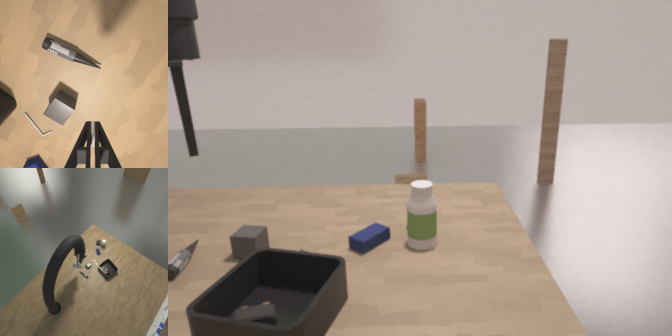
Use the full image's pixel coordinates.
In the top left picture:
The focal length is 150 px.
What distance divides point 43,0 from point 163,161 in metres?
0.373

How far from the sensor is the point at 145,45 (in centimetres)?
22.6

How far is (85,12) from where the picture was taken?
0.708 ft

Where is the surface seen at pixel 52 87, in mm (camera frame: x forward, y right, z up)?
(259, -54, -7)

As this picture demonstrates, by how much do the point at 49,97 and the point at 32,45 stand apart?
8.9cm

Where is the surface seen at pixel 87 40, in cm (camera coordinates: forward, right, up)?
(22.9, 0.6, 6.6)

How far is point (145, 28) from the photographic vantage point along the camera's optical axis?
218 millimetres

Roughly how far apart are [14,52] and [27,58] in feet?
0.066

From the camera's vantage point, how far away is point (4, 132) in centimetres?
29.6

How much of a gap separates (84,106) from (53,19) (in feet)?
0.487

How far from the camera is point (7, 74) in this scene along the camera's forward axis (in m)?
0.254

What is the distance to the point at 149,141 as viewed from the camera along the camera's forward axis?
0.288 meters

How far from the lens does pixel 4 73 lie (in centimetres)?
25.4

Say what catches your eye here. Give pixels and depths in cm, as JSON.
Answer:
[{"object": "block", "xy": [61, 107], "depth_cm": 23.0}, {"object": "marker", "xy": [66, 52], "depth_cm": 21.9}, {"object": "hex key", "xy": [36, 127], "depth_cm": 28.5}]

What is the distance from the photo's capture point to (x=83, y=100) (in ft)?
0.865
